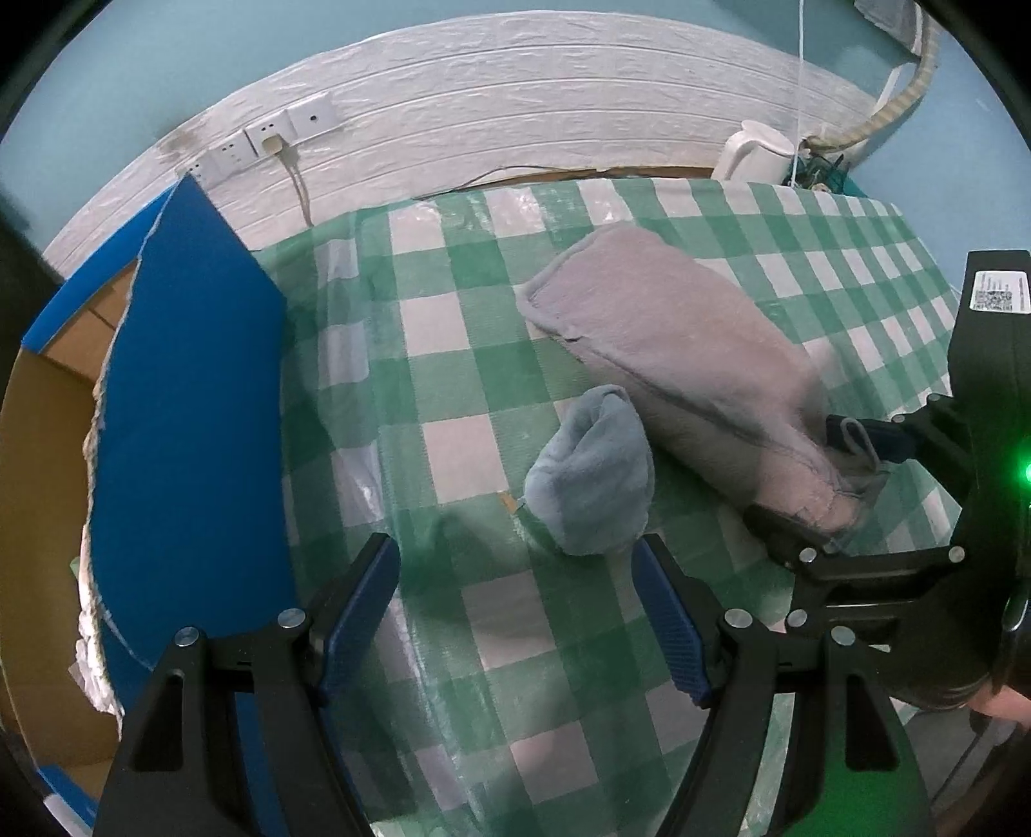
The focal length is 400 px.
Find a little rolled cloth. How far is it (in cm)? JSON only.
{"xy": [590, 483], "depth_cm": 12.7}
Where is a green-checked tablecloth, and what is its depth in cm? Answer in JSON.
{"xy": [450, 335], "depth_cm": 18.5}
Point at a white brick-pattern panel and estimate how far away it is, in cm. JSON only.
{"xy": [515, 109], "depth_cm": 54.5}
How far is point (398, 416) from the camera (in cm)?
16.6
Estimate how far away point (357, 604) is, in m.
0.081
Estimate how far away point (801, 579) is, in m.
0.109
